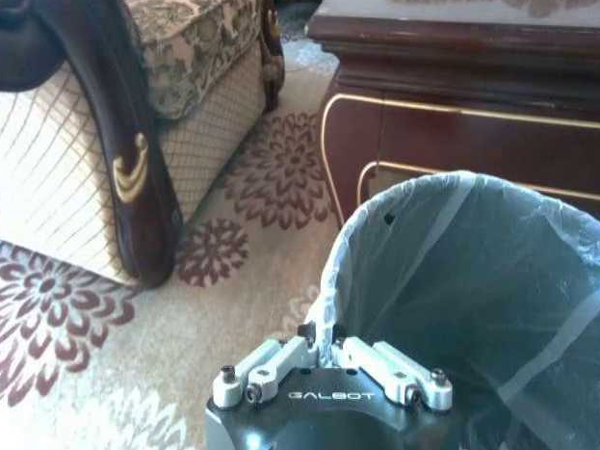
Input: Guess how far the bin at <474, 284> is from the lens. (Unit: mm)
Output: 237 millimetres.
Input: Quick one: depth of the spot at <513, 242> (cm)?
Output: 21.5 centimetres.
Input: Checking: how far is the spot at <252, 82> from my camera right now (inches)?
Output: 47.3 inches.
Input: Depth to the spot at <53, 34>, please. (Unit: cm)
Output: 54.3 centimetres.
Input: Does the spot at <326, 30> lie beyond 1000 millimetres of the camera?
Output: No.
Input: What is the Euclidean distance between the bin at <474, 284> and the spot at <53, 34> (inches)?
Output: 27.3 inches.
